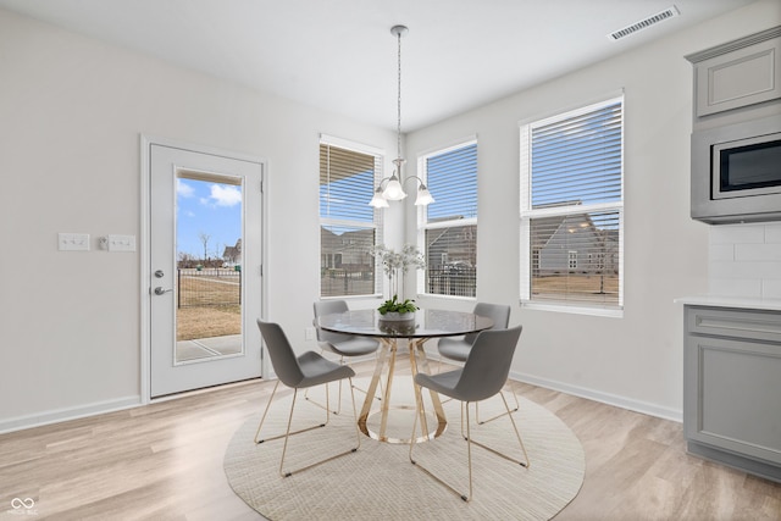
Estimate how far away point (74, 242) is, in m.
2.947
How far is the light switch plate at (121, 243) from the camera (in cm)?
315.7
